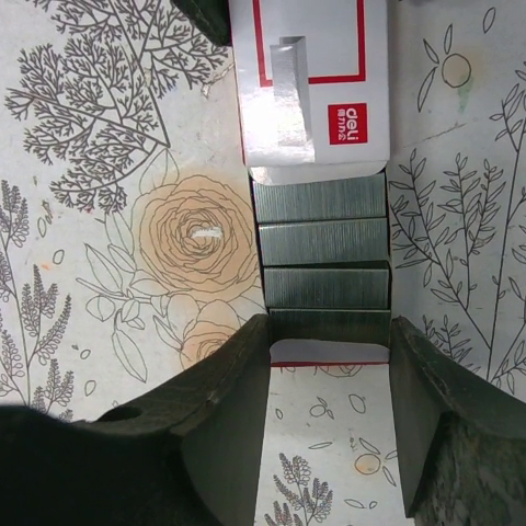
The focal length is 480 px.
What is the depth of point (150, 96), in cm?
13.3
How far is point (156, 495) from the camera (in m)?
0.06
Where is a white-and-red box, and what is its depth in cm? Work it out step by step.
Location: (307, 43)
Opposite edges: (239, 91), (388, 88)
Size in the image = sqrt((388 - 239)^2 + (91 - 88)^2) = 149 px
Physical size: about 3.8 cm
Distance = focal length * physical size / size in the image = 480 * 3.8 / 149 = 12.2 cm
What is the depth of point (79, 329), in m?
0.16
